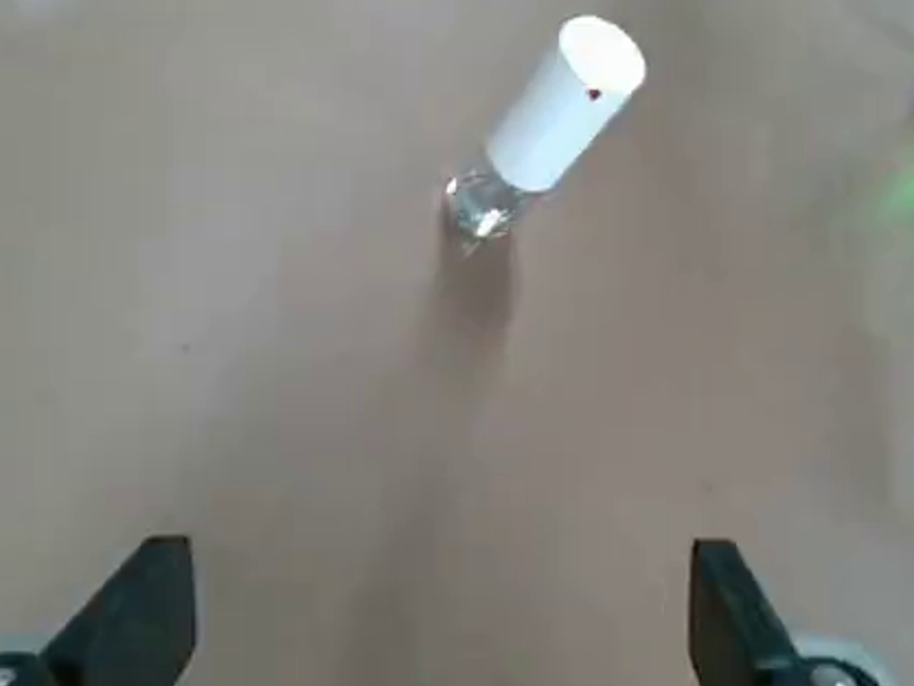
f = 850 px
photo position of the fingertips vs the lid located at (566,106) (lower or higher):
Lower
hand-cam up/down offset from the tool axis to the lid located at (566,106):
Up 0.108m
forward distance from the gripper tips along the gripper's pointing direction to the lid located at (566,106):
0.386m
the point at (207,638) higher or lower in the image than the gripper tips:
Lower
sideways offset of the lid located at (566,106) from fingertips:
Right 0.046m
